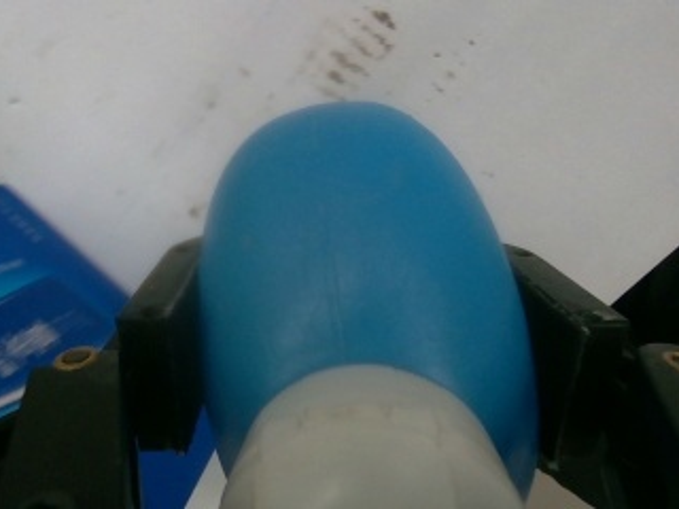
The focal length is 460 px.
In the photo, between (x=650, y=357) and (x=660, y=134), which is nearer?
(x=650, y=357)

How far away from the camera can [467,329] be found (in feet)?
0.25

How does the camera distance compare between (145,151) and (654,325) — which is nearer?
(145,151)

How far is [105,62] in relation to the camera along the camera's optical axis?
12.04 inches

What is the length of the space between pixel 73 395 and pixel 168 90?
0.957 ft

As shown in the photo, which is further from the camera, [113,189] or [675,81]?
[113,189]

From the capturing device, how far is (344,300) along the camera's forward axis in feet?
0.24

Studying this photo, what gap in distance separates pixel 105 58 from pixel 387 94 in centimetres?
19.6

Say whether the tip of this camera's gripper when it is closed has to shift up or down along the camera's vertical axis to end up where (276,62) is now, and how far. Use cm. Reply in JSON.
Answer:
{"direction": "up", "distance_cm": 13.4}

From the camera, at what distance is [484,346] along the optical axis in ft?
0.25

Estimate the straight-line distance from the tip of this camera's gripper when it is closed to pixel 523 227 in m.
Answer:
0.24

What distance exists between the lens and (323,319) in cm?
7.3

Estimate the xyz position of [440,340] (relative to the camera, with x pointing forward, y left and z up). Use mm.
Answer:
(73, -15, -13)

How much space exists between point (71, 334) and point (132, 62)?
0.611 ft

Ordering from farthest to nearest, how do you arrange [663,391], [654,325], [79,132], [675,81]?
[654,325] > [79,132] > [675,81] > [663,391]

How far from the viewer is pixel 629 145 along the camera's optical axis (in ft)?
0.99

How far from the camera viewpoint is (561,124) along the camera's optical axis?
300 mm

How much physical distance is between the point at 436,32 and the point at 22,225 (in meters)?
0.31

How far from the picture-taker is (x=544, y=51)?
29.1 cm

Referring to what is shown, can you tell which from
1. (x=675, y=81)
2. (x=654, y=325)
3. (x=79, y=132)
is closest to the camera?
(x=675, y=81)

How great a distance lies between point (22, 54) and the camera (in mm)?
308

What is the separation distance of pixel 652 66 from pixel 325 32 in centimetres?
19.8

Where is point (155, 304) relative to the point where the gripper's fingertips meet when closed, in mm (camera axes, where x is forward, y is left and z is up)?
(-39, 31, -1)

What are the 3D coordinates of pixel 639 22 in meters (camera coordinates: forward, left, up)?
(0.285, -0.176, 0.137)

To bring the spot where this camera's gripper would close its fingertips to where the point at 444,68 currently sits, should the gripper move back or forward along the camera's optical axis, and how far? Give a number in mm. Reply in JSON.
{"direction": "forward", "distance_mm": 182}

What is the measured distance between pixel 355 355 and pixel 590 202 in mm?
292

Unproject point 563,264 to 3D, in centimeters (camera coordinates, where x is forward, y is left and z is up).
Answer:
(32.0, -14.8, -0.6)
